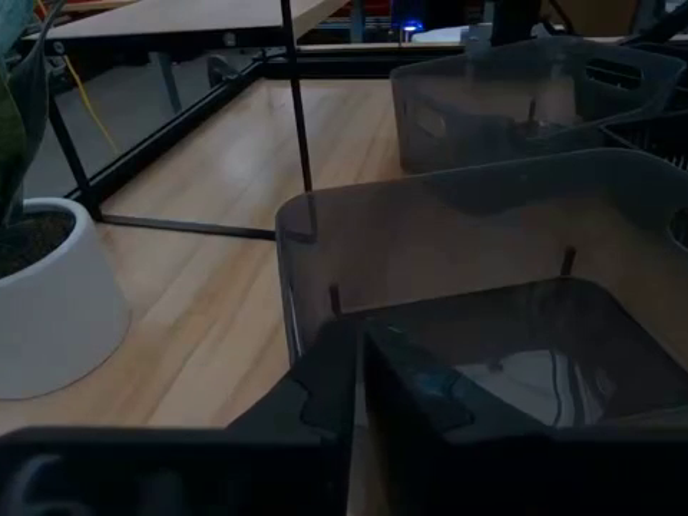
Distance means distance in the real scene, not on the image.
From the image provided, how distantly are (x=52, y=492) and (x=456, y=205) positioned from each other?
0.793 feet

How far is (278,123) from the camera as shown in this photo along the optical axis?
1.822 ft

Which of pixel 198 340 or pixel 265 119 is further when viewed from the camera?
pixel 265 119

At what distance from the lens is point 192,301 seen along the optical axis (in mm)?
305

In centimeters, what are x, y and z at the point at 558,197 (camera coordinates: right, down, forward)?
(12.0, -3.4, 26.6)

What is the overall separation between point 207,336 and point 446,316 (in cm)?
14.5

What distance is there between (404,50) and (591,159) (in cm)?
51.3

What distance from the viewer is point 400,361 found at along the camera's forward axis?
3.21 inches

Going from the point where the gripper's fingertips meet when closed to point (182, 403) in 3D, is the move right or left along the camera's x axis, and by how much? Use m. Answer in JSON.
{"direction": "left", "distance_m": 0.090}

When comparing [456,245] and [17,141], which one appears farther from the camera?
[456,245]

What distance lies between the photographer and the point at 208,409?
0.773ft

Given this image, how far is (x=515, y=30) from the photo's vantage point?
606 mm

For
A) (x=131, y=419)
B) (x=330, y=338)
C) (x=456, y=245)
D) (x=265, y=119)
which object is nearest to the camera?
(x=330, y=338)

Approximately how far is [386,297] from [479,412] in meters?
0.22

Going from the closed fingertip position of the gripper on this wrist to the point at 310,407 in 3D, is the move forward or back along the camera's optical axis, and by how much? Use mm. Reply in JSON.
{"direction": "back", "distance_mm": 46}

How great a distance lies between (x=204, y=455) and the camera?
0.109 feet

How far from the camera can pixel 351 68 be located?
0.69 metres

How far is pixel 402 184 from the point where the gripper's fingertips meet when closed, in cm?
14.6

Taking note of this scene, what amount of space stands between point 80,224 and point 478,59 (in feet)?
1.26

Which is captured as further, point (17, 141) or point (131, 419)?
point (131, 419)

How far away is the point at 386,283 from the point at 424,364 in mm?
198

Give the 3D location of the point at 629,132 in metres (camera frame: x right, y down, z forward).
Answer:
(0.213, -0.094, 0.355)

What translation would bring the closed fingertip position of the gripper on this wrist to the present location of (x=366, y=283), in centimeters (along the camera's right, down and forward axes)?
(0.8, -0.5, 16.4)

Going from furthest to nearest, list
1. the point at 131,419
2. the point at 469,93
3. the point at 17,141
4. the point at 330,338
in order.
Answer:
the point at 469,93 → the point at 131,419 → the point at 17,141 → the point at 330,338

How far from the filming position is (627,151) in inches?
9.86

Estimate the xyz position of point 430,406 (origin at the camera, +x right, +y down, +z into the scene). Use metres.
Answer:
(0.012, 0.021, 0.066)

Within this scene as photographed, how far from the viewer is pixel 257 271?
325 mm
